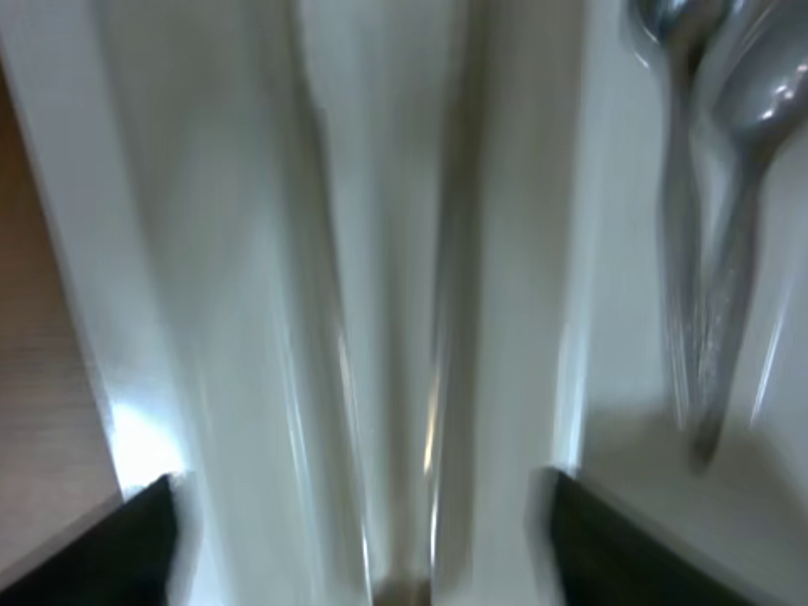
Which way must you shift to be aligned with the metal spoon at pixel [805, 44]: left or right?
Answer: Right, judging by the image.
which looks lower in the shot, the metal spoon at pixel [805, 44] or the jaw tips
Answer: In the shot, the jaw tips appear lower than the metal spoon at pixel [805, 44].
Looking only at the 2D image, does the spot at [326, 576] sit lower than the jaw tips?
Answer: Yes.
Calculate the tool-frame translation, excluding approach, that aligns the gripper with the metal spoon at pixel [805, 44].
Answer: Go 97 millimeters right and 71 millimeters up.
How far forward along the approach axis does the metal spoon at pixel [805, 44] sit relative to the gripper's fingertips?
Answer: Around 61 millimeters forward.
